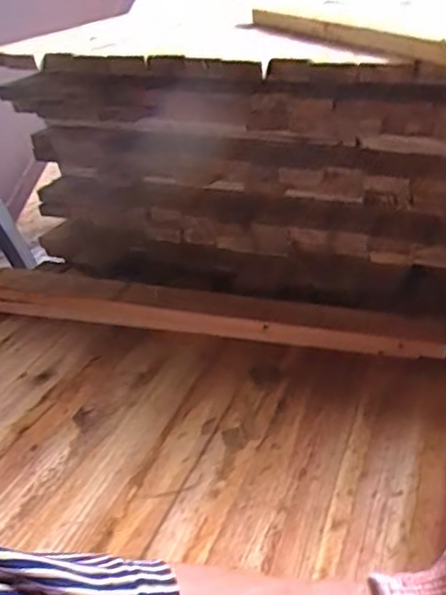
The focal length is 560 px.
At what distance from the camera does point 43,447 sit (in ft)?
1.877

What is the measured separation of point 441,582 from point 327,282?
1.522ft

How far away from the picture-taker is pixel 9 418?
0.619 metres

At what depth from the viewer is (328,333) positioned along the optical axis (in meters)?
0.653

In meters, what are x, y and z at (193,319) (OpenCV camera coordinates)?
(-0.037, 0.028, 0.711)

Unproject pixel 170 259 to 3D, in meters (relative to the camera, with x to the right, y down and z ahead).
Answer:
(-0.075, -0.053, 0.828)

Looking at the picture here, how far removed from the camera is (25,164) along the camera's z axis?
195.6 centimetres

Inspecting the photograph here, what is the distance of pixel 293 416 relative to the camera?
1.883 feet

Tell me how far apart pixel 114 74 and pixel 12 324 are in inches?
14.03

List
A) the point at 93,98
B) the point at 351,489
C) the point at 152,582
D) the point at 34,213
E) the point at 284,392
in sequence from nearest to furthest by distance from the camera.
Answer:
the point at 152,582, the point at 351,489, the point at 284,392, the point at 93,98, the point at 34,213

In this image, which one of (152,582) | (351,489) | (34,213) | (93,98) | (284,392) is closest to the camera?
(152,582)

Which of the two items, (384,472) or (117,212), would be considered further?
(117,212)

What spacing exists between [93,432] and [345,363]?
292 mm

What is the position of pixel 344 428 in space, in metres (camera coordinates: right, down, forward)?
(0.123, 0.133, 0.552)

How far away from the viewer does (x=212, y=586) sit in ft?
1.101

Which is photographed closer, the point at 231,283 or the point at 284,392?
the point at 284,392

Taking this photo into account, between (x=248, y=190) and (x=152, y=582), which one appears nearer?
(x=152, y=582)

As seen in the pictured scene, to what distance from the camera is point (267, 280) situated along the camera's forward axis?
795 millimetres

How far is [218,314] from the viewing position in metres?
0.692

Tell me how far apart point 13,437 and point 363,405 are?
36.9 centimetres

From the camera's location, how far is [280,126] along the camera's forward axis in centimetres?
67.7

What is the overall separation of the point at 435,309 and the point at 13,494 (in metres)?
0.538

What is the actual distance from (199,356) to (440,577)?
1.285 feet
